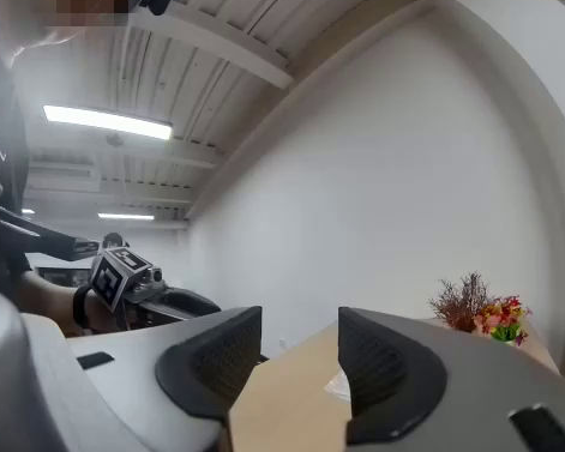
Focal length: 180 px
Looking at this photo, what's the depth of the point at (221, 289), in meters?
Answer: 2.68 m.
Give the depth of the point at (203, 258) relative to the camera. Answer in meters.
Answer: 3.38 m.
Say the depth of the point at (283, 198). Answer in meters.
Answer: 1.62 m.
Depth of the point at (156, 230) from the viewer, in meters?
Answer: 4.49 m.
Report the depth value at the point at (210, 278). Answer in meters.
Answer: 3.06 m.
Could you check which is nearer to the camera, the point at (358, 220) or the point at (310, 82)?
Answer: The point at (358, 220).
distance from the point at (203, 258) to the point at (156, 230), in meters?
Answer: 2.26 m.
